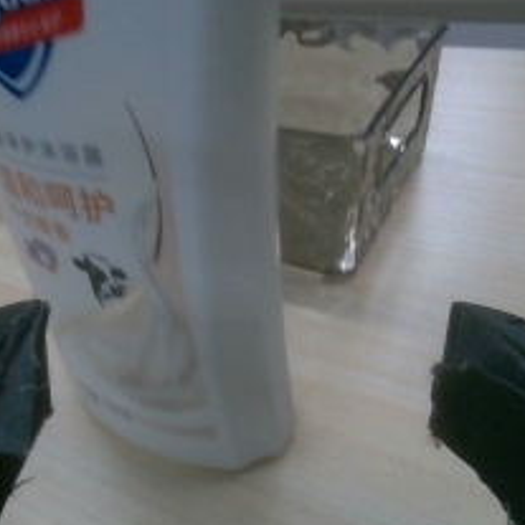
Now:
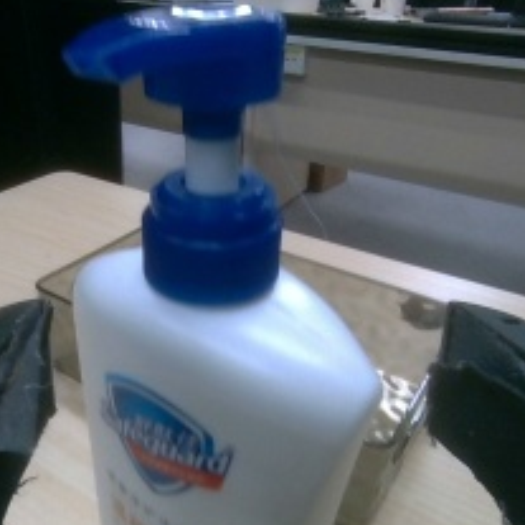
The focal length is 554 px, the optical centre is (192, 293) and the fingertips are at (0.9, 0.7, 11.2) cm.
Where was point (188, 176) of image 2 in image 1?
out of view
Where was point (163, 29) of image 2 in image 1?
out of view
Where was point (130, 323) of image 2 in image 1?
out of view
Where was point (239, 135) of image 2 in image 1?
out of view
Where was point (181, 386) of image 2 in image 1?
out of view
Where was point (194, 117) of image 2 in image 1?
out of view
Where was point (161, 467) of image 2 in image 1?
[10, 36]
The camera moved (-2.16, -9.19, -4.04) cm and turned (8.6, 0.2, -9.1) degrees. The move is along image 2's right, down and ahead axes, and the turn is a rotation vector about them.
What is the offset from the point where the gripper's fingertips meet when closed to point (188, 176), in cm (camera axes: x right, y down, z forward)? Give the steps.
Same point in image 1: out of view, so can't triangulate
Depth by eye ≈ 13.0 cm
Right of the camera = (x - centre x) · depth / focal length = (188 - 192) · 13.0 / 554 = -0.1 cm
Down from the camera = (y - centre y) · depth / focal length = (176 - 293) · 13.0 / 554 = -2.7 cm
From the fingertips = (right, down, depth) - fingertips = (-0.1, -2.7, 13.0) - (0.9, 0.7, 11.2) = (-1.0, -3.4, 1.8) cm
Between the fingers? no
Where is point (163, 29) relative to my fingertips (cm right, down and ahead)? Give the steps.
Same point in image 1: out of view, so can't triangulate
Depth by eye ≈ 10.0 cm
Right of the camera = (x - centre x) · depth / focal length = (163 - 192) · 10.0 / 554 = -0.5 cm
Down from the camera = (y - centre y) · depth / focal length = (29 - 293) · 10.0 / 554 = -4.8 cm
From the fingertips = (right, down, depth) - fingertips = (-0.5, -4.8, 10.0) - (0.9, 0.7, 11.2) = (-1.4, -5.5, -1.2) cm
Between the fingers? no
